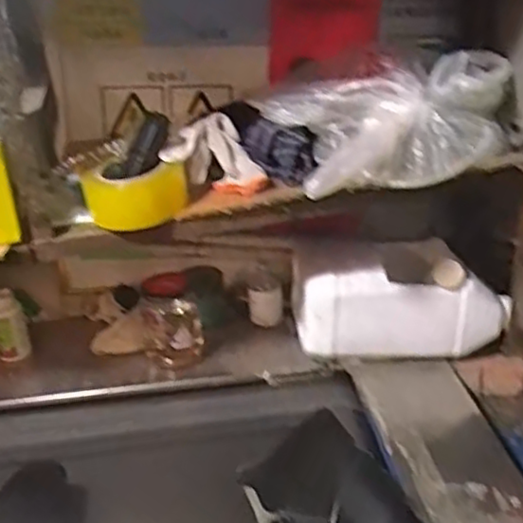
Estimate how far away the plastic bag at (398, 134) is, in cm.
80.5
